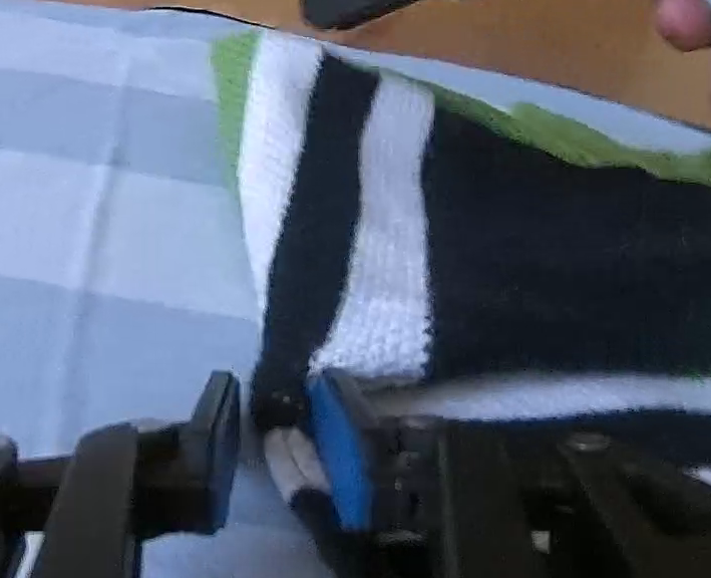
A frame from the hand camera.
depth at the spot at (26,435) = 15.0 cm
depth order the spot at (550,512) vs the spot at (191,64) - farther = the spot at (191,64)
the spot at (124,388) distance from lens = 16.7 cm
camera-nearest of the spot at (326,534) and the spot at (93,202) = the spot at (326,534)
